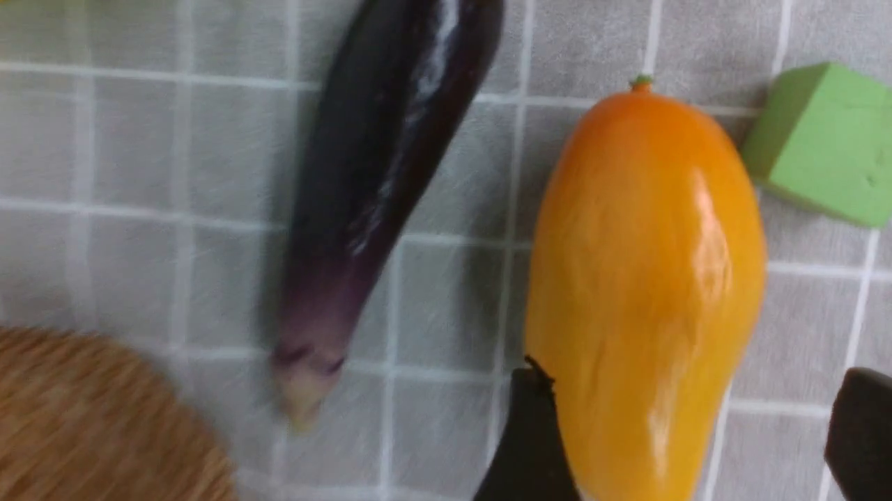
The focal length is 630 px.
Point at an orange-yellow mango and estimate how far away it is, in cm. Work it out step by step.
Position in the image: (648, 277)
Endpoints: (530, 282), (762, 302)
Size in pixels = √((762 - 530)² + (302 - 282)²) = 233 px
True size ≈ 5.6 cm
Depth = focal length · true size / size in pixels = 630 · 5.6 / 233 = 15.1 cm
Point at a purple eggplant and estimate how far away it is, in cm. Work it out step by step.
Position in the image: (382, 175)
Endpoints: (301, 162), (409, 215)
Size in pixels = √((409 - 301)² + (215 - 162)²) = 120 px
True size ≈ 3.6 cm
Depth = focal length · true size / size in pixels = 630 · 3.6 / 120 = 18.9 cm
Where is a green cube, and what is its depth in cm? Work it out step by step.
Position in the image: (823, 140)
Endpoints: (805, 208), (862, 75)
Size in pixels = √((862 - 805)² + (208 - 75)²) = 145 px
True size ≈ 3.5 cm
Depth = focal length · true size / size in pixels = 630 · 3.5 / 145 = 15.2 cm
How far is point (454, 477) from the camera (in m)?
0.22
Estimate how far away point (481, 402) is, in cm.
21.3
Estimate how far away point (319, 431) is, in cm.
22.2
